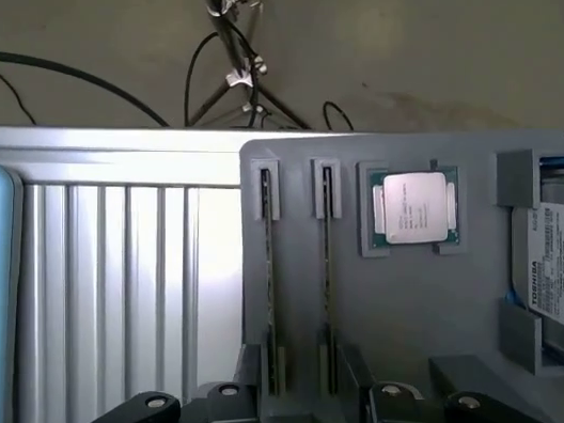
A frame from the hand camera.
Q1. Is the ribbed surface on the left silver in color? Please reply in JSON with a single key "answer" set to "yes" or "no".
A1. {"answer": "yes"}

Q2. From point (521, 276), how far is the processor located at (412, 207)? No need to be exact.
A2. 8cm

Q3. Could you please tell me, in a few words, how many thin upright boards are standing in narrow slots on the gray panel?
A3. Two boards

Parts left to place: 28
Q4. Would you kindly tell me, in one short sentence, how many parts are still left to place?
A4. There are 28 parts left to place.

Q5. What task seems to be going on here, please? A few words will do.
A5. Handling or sorting computer parts

